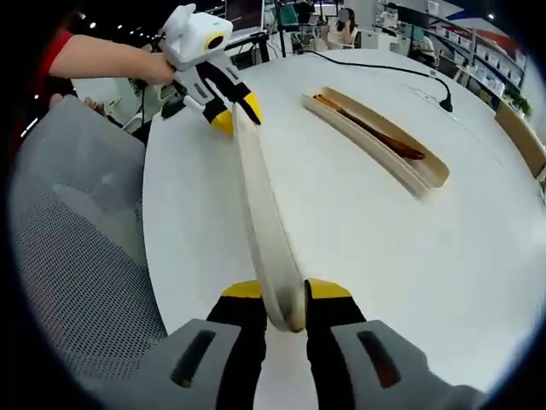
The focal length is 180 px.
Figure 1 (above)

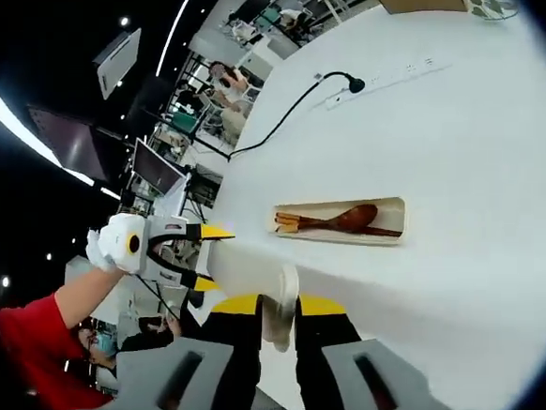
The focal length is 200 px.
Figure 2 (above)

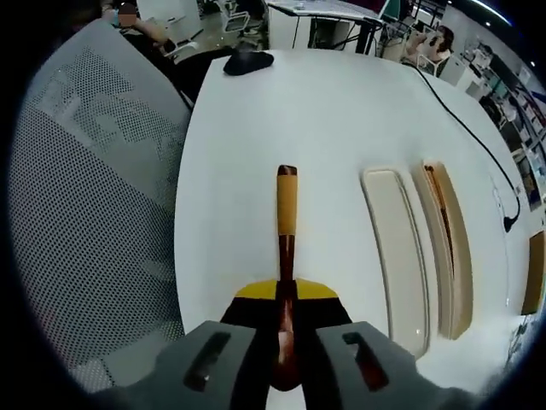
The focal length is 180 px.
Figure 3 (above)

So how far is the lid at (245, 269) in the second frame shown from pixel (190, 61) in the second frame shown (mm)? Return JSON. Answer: {"value_mm": 6350}
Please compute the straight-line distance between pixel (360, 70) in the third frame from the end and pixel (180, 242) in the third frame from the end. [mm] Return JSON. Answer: {"value_mm": 551}
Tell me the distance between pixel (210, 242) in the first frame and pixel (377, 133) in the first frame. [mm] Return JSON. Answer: {"value_mm": 222}
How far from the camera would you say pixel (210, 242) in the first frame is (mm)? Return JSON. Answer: {"value_mm": 158}
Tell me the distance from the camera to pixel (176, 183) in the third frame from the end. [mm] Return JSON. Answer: {"value_mm": 212}
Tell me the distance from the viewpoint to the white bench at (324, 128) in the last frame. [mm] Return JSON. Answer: {"value_mm": 216}
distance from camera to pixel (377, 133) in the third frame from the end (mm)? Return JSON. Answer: {"value_mm": 189}
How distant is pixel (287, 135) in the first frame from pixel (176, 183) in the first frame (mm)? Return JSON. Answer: {"value_mm": 162}
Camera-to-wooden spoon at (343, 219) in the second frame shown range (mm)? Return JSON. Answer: {"value_mm": 252}
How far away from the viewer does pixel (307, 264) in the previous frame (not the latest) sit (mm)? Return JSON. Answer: {"value_mm": 287}
